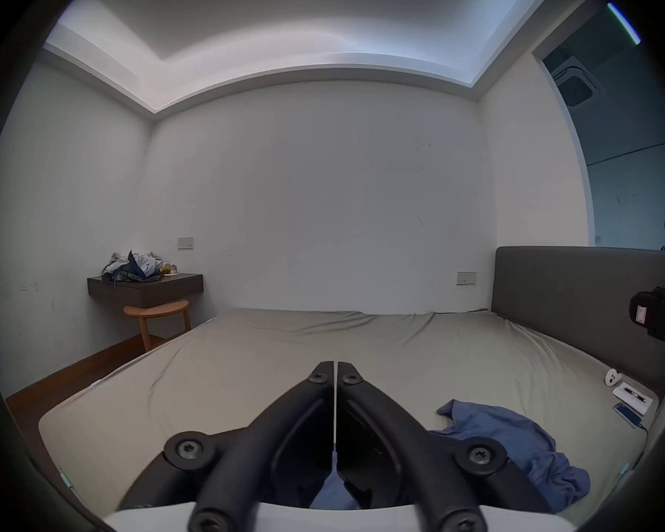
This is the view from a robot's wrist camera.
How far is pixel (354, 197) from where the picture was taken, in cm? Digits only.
138.3

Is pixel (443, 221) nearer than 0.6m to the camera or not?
No.

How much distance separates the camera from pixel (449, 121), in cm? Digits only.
129.9

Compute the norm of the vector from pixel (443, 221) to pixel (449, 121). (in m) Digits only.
0.887

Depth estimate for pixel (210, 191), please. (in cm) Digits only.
142.5

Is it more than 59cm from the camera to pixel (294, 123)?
Yes.

